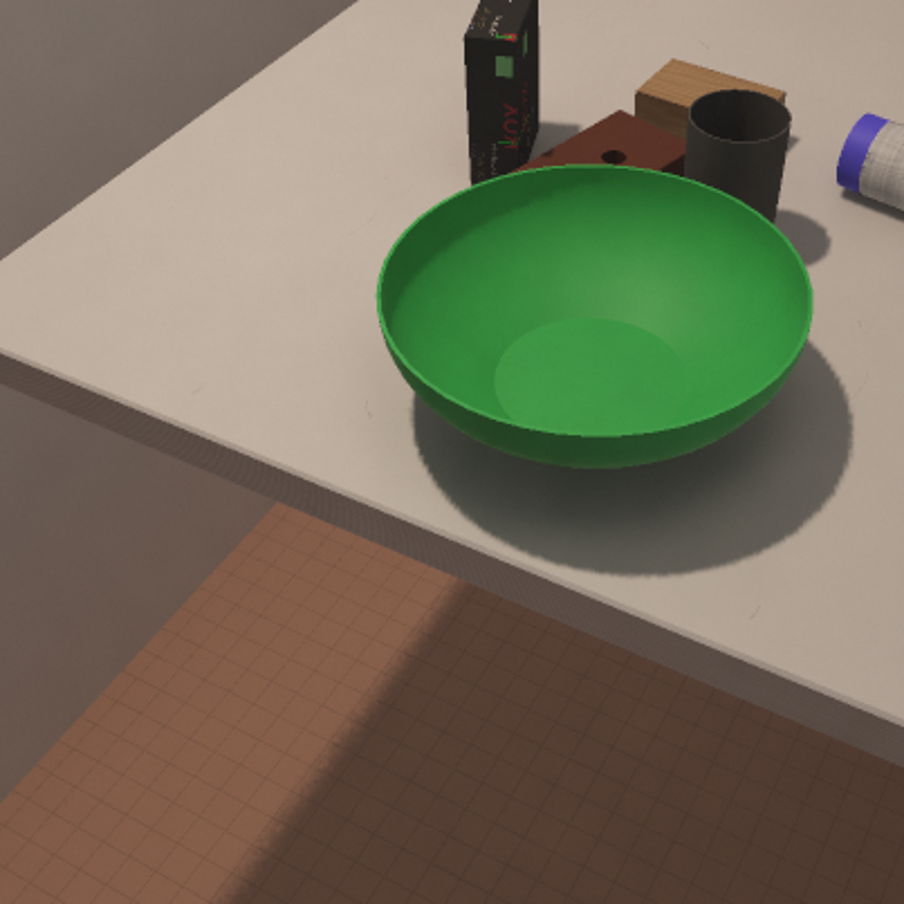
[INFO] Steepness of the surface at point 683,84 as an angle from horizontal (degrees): 0
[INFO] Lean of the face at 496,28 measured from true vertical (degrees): 88
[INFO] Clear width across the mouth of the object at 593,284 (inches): 7.9
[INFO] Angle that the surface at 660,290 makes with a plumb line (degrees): 55
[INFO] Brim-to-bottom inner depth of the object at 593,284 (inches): 2.4
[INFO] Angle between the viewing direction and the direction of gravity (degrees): 45
